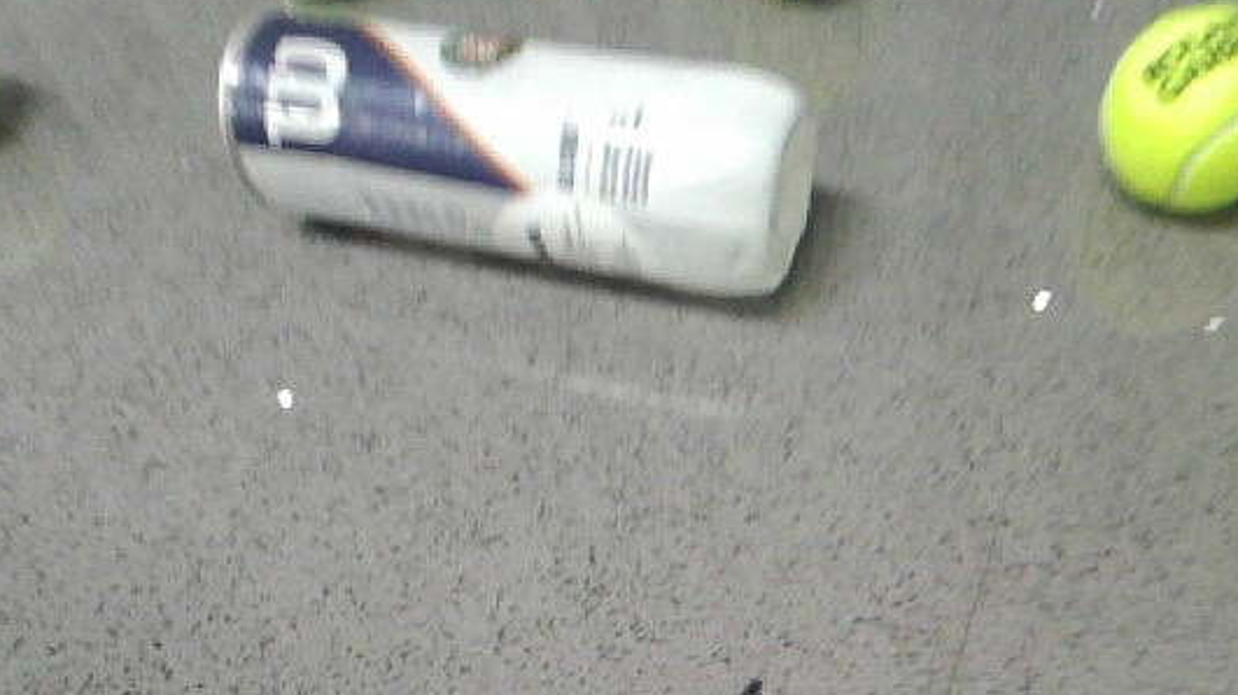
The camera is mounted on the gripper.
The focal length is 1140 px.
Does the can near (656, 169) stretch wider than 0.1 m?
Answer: Nope.
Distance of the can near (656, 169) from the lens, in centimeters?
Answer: 35.3
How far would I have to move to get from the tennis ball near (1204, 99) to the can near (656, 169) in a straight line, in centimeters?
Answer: 17.9
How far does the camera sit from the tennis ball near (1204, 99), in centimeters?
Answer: 37.3
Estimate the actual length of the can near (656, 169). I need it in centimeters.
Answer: 20.2
